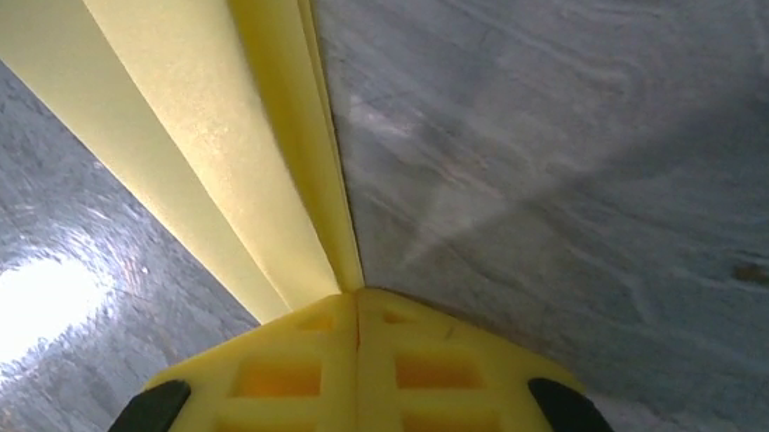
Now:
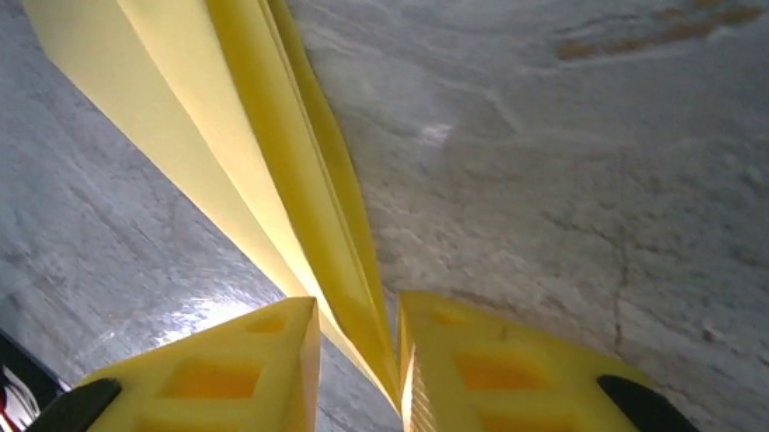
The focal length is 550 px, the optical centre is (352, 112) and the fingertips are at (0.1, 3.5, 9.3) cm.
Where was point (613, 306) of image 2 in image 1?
out of view
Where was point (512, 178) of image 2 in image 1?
[618, 359]
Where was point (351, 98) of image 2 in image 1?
[439, 226]
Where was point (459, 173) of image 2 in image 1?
[553, 335]
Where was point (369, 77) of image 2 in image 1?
[474, 214]
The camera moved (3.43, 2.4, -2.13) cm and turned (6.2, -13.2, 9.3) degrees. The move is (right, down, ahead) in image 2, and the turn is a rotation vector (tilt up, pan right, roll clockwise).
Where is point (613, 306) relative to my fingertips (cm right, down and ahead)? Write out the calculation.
In image 1: out of view, so can't triangulate
Depth ≈ 7.9 cm
Right of the camera = (x − centre x) × depth ÷ focal length = (613 − 352) × 7.9 ÷ 550 = 3.7 cm
Down from the camera = (y − centre y) × depth ÷ focal length = (306 − 112) × 7.9 ÷ 550 = 2.8 cm
Offset = (right, down, depth) − fingertips = (3.7, 2.8, 7.9) − (0.1, 3.5, 9.3) = (3.6, -0.7, -1.4) cm
Is that point where the fingertips would close? maybe
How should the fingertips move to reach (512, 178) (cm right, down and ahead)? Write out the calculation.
In image 1: (618, 359)
Lens distortion: small
Corrected for the turn = (618, 359) rotated by (-6.2, 13.2, -9.3) degrees = (875, 416)
Shift in x = 875 − 512 = 363 px
Pixels from centre = 875 − 352 = 523 px
Depth = (focal length × move right − pixels from centre × move ahead) ÷ shift = (550 × 3.43 − 523 × (-2.13)) ÷ 363 = (1886.5 − (-1113.99)) ÷ 363 = 3000.49 ÷ 363 = 8.3 cm
Right of the camera = (x − centre x) × depth ÷ focal length = (512 − 352) × 8.3 ÷ 550 = 2.4 cm
Down from the camera = (y − centre y) × depth ÷ focal length = (178 − 112) × 8.3 ÷ 550 = 1.0 cm
Offset = (right, down, depth) − fingertips = (2.4, 1.0, 8.3) − (0.1, 3.5, 9.3) = (2.3, -2.5, -1.0) cm
Is that point where the fingertips would close? no
